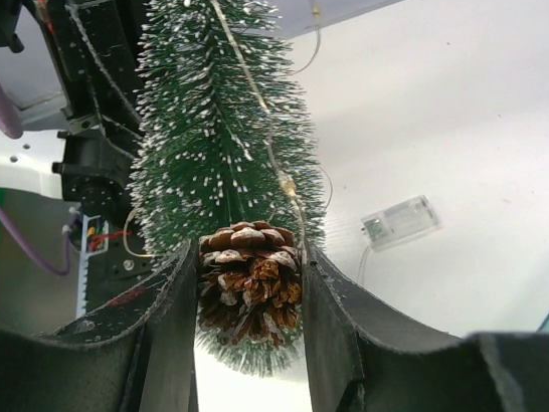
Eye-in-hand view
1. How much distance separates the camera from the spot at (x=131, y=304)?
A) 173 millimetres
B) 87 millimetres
B
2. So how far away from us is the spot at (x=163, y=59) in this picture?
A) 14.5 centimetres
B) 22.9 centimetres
A
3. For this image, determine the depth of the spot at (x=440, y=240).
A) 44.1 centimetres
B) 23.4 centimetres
A
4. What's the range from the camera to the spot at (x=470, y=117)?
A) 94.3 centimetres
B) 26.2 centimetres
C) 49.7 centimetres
C
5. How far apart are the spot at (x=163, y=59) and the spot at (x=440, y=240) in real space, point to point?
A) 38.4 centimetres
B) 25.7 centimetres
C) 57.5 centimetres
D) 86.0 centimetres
A
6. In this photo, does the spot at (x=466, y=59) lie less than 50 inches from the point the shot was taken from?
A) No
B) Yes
B
